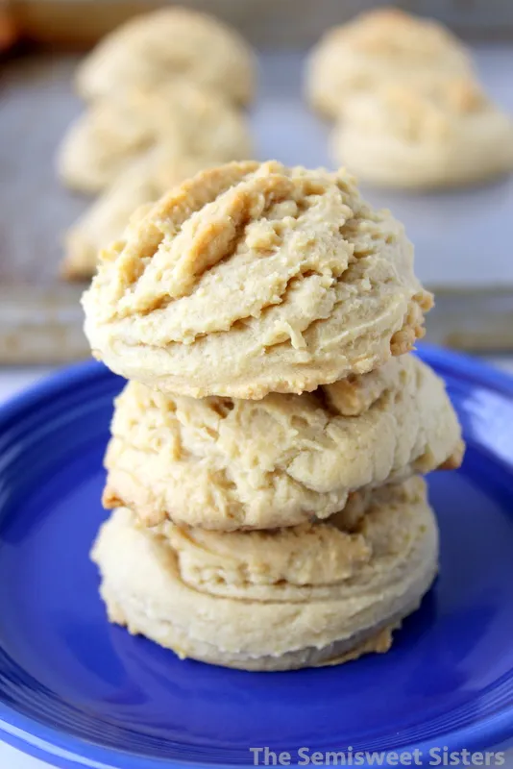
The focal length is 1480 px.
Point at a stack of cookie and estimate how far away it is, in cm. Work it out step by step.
Position in the image: (268, 420)
Endpoints: (256, 162), (276, 666)
Size in pixels = √((276 - 256)² + (666 - 162)²) = 504 px
Physical size ≈ 8.9 cm
Distance = focal length · physical size / size in pixels = 1480 · 8.9 / 504 = 26.1 cm
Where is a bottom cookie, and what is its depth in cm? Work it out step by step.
Position in the image: (274, 582)
Endpoints: (104, 599), (435, 567)
Size in pixels = √((435 - 104)² + (599 - 567)²) = 333 px
Physical size ≈ 6.2 cm
Distance = focal length · physical size / size in pixels = 1480 · 6.2 / 333 = 27.6 cm
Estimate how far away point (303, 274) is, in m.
0.250
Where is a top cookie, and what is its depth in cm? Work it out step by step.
Position in the image: (256, 285)
Endpoints: (85, 306), (411, 268)
Size in pixels = √((411 - 85)² + (306 - 268)²) = 328 px
Physical size ≈ 5.5 cm
Distance = focal length · physical size / size in pixels = 1480 · 5.5 / 328 = 24.8 cm
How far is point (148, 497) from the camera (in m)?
0.264
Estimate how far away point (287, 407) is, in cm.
26.3
